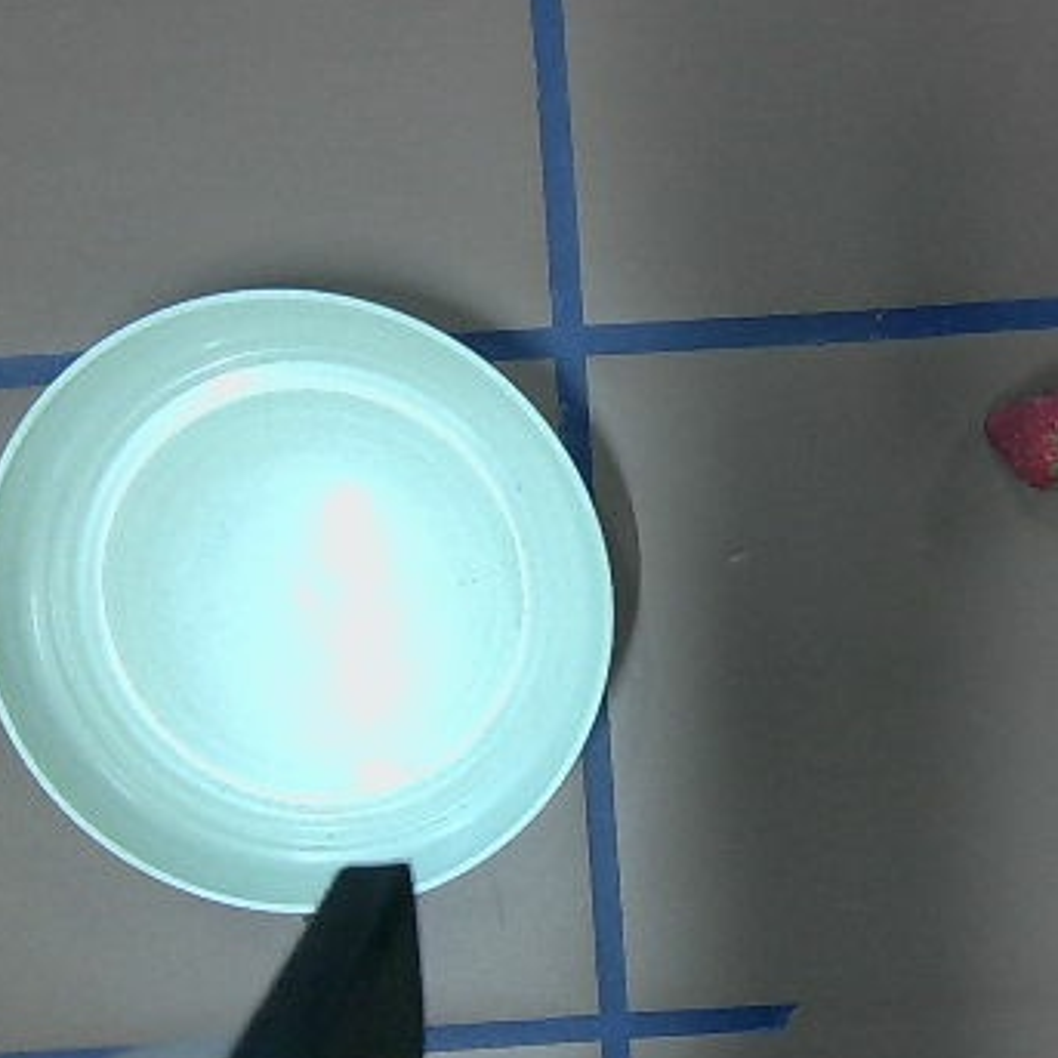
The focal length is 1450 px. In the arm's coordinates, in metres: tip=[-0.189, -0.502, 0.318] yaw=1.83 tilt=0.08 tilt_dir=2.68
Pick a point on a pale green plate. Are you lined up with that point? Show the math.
Pale green plate: at (291, 569)
Spot straight below the gripper: (749, 533)
Error right in the image ≈ -0.147 m
Error up in the image ≈ -0.008 m
Image right, in the arm's axes = (cos(yaw), sin(yaw)) = (cos(1.83), sin(1.83)) = (-0.256, 0.967)
Image up, in the arm's axes = (-sin(yaw), cos(yaw)) = (-0.967, -0.256)
Move = error right × image right + error up × image up = -0.147 × (-0.256, 0.967) + (-0.008) × (-0.967, -0.256) = (0.045, -0.140) m
New position = tip + move = (-0.189, -0.502) + (0.045, -0.140) = (-0.144, -0.642) m
Length of the move = √(0.045² + (-0.140)²) = 0.147 m
Lined up (within 0.02 m)? 0.147 ≥ 0.02, so no
